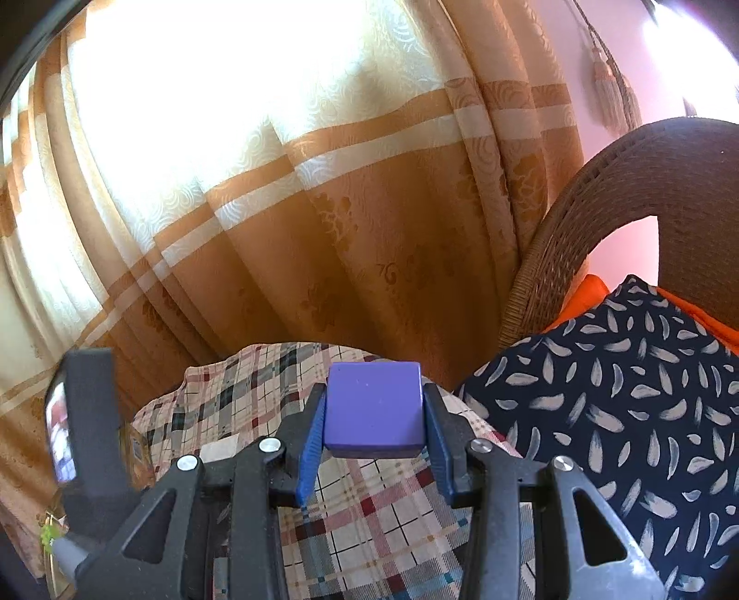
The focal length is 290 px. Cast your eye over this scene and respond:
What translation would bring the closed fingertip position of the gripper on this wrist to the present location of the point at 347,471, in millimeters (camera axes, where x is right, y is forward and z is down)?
(-16, 22, 55)

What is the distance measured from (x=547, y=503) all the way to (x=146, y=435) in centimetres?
42.0

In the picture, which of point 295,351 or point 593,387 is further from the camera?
point 295,351

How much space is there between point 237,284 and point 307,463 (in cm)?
46.3

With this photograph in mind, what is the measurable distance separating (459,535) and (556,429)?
0.13m

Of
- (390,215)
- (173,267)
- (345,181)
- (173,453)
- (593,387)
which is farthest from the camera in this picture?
(173,267)

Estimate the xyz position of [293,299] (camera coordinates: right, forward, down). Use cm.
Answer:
(-12.1, 42.2, -3.0)

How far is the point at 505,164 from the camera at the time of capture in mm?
242

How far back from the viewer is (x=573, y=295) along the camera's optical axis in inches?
12.20

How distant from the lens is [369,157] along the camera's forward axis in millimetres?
333

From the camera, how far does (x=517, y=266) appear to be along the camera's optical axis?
30.0 centimetres

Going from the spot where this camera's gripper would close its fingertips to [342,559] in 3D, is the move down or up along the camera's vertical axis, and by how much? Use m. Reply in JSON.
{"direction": "down", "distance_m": 0.090}

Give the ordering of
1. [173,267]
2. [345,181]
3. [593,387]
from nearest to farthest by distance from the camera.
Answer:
[593,387]
[345,181]
[173,267]

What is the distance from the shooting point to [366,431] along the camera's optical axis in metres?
0.10

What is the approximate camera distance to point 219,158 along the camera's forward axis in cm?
30.2

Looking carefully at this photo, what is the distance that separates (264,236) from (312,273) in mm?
98

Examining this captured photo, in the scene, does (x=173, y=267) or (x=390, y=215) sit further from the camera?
(x=173, y=267)

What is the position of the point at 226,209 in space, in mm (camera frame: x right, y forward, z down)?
(-198, 327, -148)

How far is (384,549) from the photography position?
106 millimetres

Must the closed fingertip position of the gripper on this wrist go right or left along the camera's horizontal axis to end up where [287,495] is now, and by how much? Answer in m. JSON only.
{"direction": "left", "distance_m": 0.024}

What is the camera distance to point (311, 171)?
28.8 centimetres

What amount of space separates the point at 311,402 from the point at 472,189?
28.9 cm

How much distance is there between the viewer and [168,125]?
0.29 metres

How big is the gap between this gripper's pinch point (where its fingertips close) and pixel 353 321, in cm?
34.7

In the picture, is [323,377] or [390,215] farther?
[390,215]

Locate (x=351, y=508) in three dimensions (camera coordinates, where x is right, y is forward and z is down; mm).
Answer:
(-12, 131, 105)

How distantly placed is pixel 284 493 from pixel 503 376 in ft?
0.73
